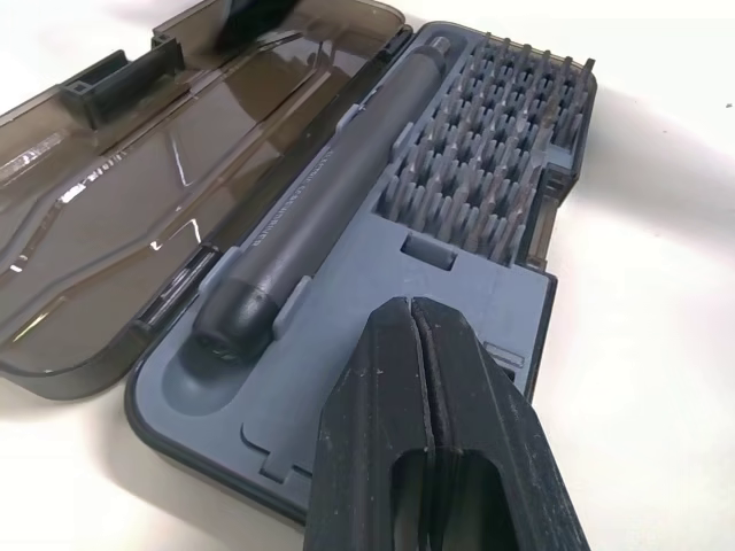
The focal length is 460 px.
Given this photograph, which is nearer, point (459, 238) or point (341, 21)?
point (459, 238)

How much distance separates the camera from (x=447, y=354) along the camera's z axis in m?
0.069

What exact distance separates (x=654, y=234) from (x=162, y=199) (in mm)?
170

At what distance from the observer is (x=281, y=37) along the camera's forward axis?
196 millimetres

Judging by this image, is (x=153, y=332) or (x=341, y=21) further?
(x=341, y=21)

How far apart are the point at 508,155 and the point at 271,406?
4.01 inches

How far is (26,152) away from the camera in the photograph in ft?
0.445

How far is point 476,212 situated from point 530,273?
0.87 inches

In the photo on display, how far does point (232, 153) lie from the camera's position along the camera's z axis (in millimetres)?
149

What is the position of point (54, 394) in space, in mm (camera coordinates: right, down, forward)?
(-70, 26, 99)

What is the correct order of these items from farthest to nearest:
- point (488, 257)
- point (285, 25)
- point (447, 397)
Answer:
point (285, 25)
point (488, 257)
point (447, 397)

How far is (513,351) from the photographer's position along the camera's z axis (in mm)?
104

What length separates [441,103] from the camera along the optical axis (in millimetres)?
153

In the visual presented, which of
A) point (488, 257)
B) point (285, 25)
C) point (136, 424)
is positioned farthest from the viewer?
point (285, 25)

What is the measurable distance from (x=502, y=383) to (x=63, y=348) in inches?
3.78

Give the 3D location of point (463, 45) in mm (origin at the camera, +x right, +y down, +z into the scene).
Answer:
(37, -93, 181)

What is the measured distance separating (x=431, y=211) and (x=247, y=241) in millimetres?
50

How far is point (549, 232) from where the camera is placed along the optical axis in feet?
0.440

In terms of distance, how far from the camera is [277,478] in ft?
0.270

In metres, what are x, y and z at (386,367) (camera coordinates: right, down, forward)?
(0.002, 0.014, 0.068)

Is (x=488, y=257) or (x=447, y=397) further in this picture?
(x=488, y=257)

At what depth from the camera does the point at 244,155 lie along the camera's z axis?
0.489 feet

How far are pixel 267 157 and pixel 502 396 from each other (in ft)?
0.378
